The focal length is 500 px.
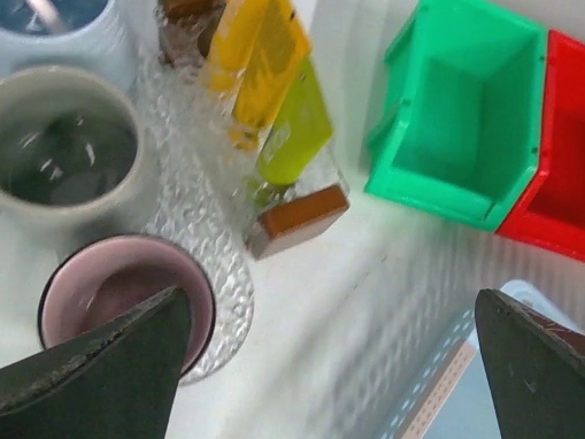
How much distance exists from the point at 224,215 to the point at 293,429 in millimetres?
168

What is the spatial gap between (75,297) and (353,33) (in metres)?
0.33

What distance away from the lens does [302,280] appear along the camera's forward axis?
389mm

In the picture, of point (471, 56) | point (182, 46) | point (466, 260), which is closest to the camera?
point (182, 46)

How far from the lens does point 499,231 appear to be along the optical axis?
0.41 m

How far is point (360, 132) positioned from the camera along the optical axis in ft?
1.44

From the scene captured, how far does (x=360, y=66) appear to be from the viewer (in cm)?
45.8

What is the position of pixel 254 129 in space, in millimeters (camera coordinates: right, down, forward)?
(-24, -60, 336)

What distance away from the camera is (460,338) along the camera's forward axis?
34.7cm

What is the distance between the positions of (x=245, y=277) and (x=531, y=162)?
9.43 inches

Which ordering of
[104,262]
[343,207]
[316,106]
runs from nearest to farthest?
[316,106], [104,262], [343,207]

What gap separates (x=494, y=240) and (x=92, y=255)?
0.33m

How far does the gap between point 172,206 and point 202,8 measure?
14.2 cm

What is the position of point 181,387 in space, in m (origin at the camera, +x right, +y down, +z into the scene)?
(-0.077, 0.118, 0.349)

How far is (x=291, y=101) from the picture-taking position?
0.28 meters

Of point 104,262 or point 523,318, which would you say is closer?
point 523,318

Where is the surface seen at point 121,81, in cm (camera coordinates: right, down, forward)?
(-12.4, -10.1, 37.6)

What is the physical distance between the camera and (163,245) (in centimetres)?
28.3

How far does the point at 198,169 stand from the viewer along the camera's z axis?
15.52 inches

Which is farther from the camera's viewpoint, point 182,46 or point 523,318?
point 182,46

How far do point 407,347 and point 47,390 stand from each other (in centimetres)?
34.7

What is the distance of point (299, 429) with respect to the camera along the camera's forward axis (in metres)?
0.36

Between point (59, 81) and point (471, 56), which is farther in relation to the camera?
point (471, 56)
